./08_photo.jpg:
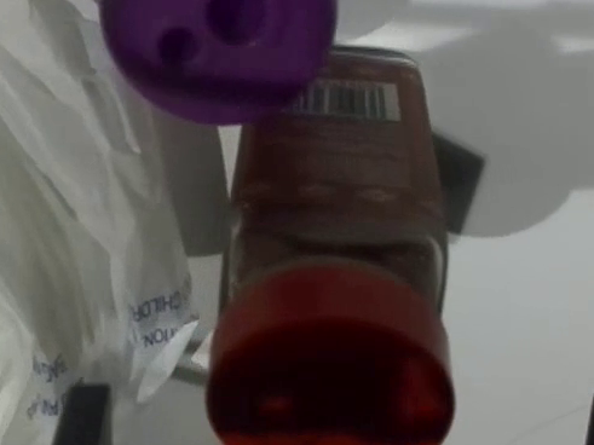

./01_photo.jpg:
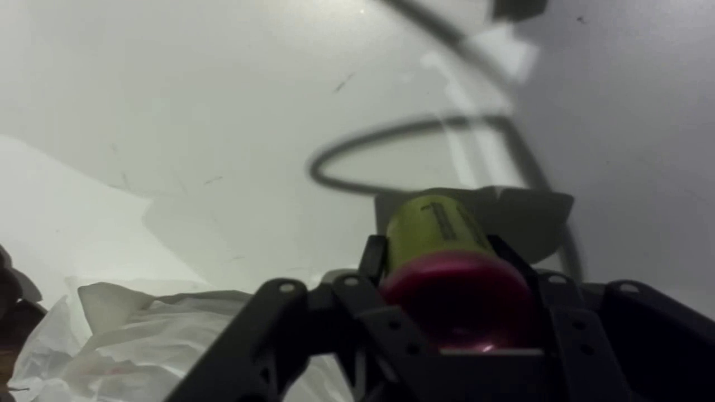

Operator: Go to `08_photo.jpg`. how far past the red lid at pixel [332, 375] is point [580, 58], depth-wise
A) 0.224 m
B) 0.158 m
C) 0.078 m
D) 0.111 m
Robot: C)
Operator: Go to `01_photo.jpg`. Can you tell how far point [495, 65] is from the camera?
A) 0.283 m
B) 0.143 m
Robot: B)
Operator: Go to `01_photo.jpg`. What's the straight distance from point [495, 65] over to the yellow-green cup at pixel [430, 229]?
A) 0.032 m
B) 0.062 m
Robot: B)
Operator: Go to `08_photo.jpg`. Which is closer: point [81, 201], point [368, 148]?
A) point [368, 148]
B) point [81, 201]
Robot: A)
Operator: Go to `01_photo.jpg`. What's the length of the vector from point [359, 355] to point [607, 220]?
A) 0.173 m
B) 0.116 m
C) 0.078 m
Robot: B)
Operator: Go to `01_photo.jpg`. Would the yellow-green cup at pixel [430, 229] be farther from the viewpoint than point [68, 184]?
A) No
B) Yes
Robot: A)
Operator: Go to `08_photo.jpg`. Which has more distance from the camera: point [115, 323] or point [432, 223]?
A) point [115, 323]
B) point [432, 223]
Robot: A)
